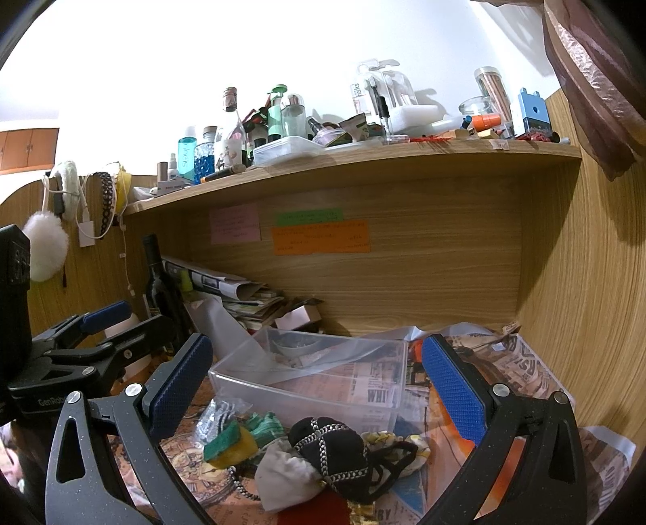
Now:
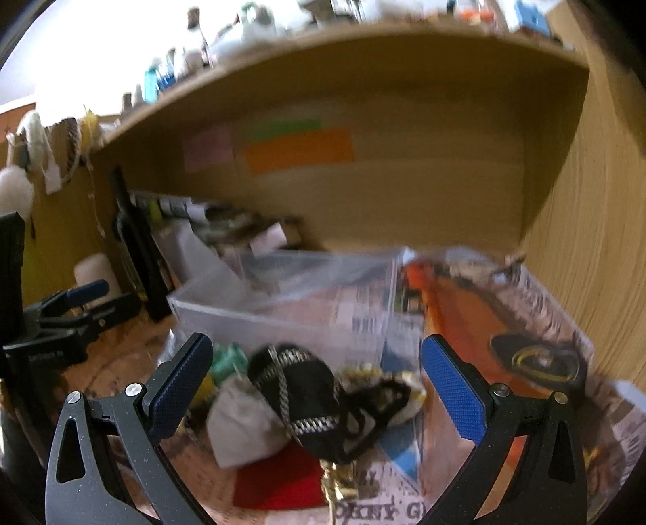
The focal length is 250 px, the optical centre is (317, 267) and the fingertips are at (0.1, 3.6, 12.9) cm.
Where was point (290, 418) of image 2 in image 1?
[329, 472]
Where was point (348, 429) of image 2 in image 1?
[372, 478]
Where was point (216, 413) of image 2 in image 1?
[264, 470]
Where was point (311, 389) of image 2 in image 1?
[346, 450]
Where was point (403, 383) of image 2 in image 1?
[411, 443]
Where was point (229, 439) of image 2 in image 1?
[275, 489]
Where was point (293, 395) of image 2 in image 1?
[331, 455]
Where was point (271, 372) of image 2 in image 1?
[311, 438]
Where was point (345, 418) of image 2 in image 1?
[371, 470]
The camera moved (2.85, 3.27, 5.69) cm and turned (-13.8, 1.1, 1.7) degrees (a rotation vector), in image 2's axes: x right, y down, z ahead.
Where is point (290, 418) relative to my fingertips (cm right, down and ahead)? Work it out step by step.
Match in image 1: (329, 472)
Lens distortion: too large to triangulate
Estimated depth ~ 14.1 cm
Right of the camera ~ -1.8 cm
Down from the camera ~ 9.9 cm
From the fingertips = (right, down, depth) - fingertips = (-1.8, 9.9, 14.1) - (0.1, 3.6, 12.9) = (-1.9, 6.3, 1.2) cm
Would the fingertips close on that exact spot? no
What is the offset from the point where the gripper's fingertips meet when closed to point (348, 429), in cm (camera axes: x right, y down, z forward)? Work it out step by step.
Match in image 1: (372, 478)
Lens distortion: too large to triangulate
Estimated depth ~ 14.3 cm
Right of the camera ~ 2.1 cm
Down from the camera ~ 11.0 cm
From the fingertips = (right, down, depth) - fingertips = (2.1, 11.0, 14.3) - (0.1, 3.6, 12.9) = (2.0, 7.4, 1.4) cm
Would the fingertips close on that exact spot? no
